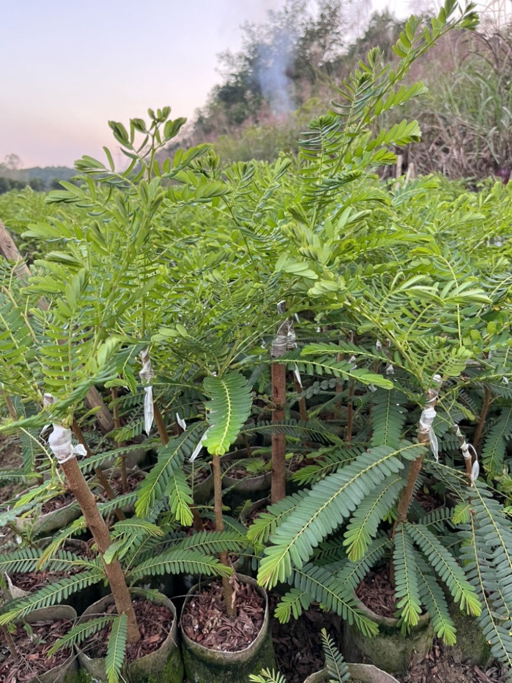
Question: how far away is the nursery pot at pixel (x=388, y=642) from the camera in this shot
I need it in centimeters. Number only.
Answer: 71.6

